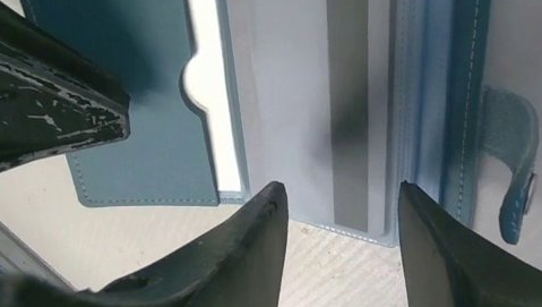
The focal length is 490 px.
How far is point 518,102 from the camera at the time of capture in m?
0.133

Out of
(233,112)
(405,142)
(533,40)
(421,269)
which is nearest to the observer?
(421,269)

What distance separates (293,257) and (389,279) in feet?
0.144

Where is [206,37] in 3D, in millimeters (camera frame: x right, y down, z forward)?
(-22, -40, 172)

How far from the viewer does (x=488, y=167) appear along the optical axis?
149 millimetres

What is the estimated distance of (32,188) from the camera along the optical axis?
0.303 m

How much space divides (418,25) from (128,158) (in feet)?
0.412

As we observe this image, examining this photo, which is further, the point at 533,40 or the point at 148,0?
the point at 148,0

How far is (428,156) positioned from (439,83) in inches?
0.99

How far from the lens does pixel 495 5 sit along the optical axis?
0.126 m

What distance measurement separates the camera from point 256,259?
0.098 meters

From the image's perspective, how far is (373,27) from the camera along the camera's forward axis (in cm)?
14.0

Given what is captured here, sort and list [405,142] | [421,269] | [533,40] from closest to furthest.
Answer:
[421,269]
[533,40]
[405,142]

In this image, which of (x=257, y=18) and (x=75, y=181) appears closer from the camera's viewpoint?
(x=257, y=18)

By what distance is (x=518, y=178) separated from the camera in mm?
139

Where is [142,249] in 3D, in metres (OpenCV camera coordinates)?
(-0.067, 0.051, 0.274)

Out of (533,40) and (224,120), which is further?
(224,120)

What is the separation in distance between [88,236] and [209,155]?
5.22 inches

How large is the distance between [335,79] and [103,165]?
10.5 centimetres

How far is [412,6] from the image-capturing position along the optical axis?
5.23 inches

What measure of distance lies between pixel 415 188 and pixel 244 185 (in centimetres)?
8.3

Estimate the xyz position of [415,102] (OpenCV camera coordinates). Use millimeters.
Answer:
(44, -16, 145)

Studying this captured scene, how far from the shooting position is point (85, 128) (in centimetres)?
16.4
